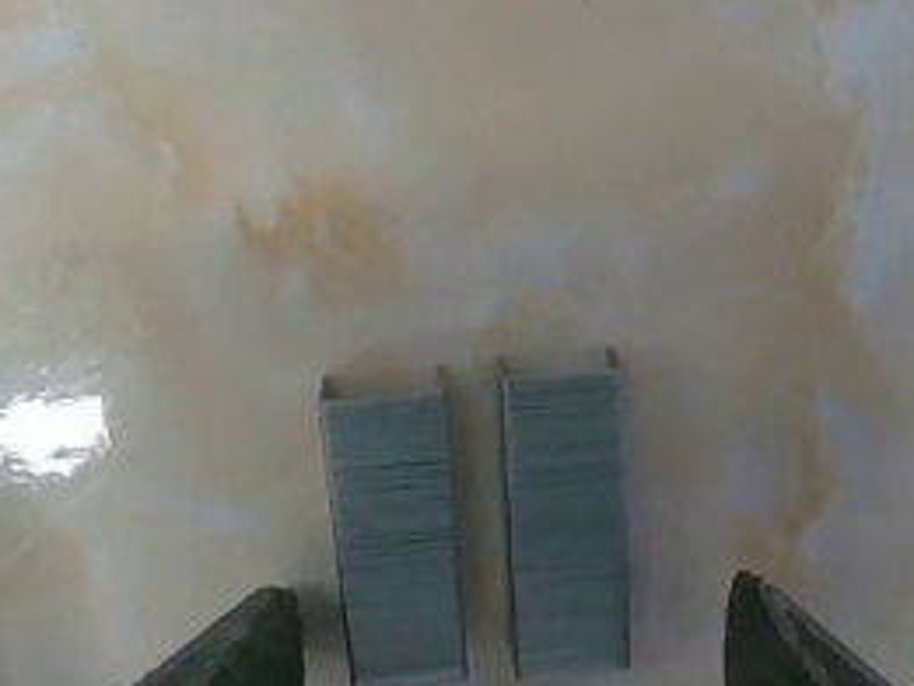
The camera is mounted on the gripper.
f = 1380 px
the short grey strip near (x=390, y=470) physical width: 1.3 cm
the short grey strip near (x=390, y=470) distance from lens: 14.3 cm
